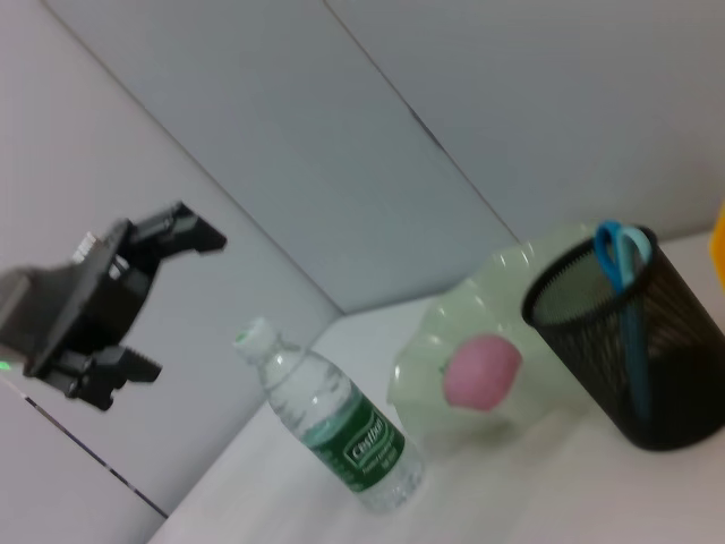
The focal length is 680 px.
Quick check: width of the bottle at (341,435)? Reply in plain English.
About 5.7 cm, judging by the image.

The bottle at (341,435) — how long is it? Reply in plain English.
Probably 17.5 cm.

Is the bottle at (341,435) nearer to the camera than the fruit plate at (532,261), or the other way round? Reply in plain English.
That would be the bottle.

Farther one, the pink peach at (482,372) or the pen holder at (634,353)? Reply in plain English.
It would be the pink peach.

